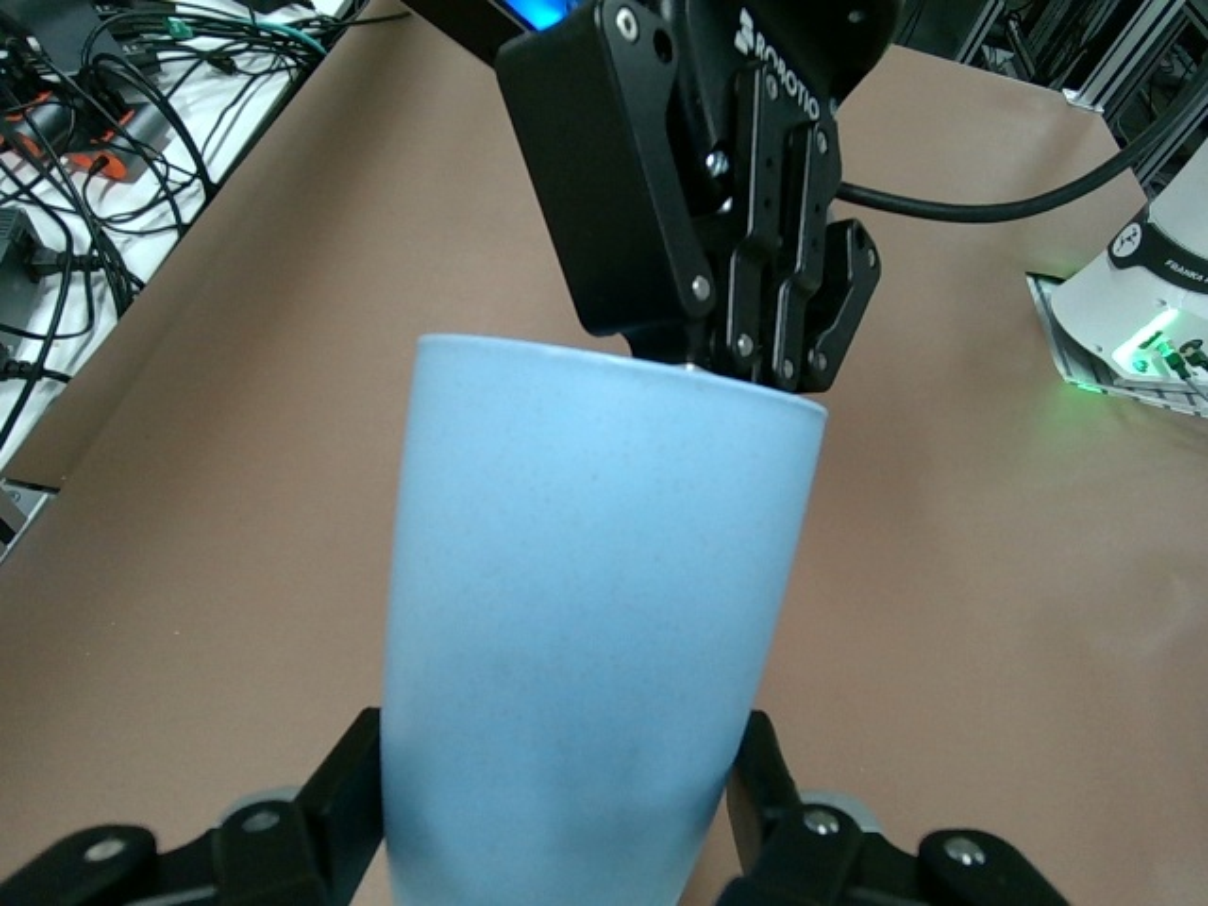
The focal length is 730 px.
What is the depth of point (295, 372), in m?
0.61
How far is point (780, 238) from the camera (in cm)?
16.3
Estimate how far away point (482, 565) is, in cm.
10.6
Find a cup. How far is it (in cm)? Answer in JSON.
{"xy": [601, 508], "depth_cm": 10.2}
